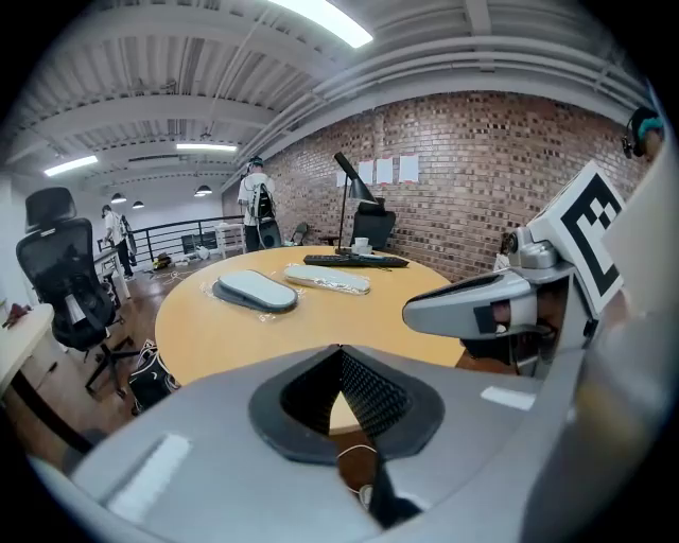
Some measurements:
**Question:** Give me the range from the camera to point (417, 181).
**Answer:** Around 5 ft

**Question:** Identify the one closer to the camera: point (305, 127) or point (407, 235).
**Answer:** Point (407, 235)

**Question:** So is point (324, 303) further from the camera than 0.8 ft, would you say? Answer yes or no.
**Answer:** Yes

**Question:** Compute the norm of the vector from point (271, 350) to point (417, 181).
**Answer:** Around 6 ft

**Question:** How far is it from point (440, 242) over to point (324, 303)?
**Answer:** Around 5 ft

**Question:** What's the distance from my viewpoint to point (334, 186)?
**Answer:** Around 7 ft

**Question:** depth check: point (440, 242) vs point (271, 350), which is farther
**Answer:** Point (440, 242)

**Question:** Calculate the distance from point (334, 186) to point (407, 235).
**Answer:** Around 4 ft

